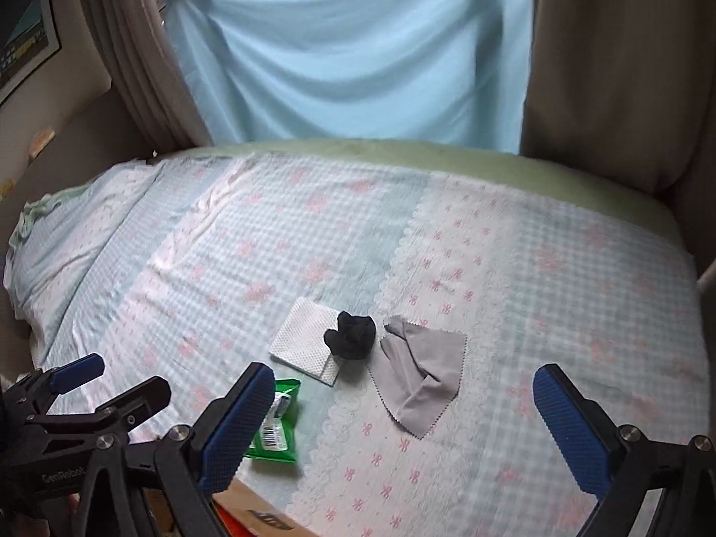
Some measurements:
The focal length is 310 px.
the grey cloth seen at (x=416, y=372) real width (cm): 11.1
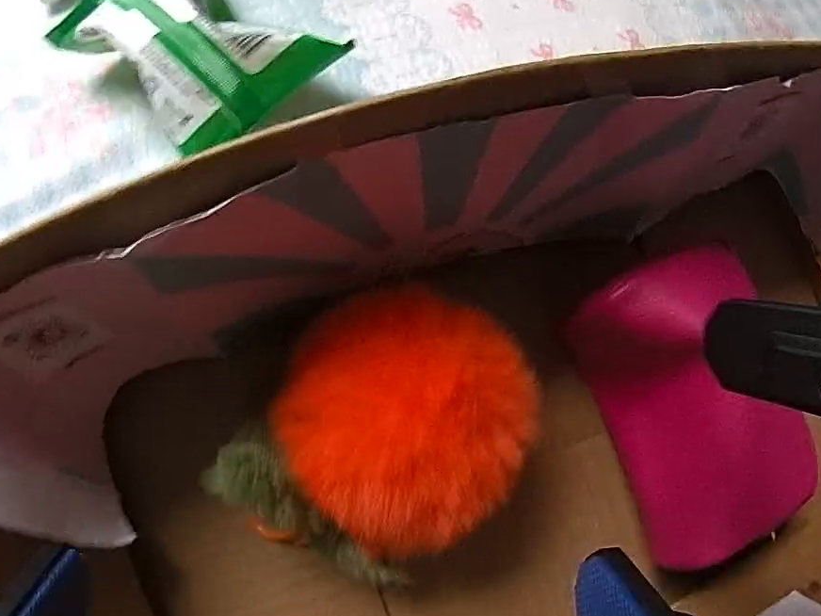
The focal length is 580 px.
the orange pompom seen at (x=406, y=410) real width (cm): 6.5
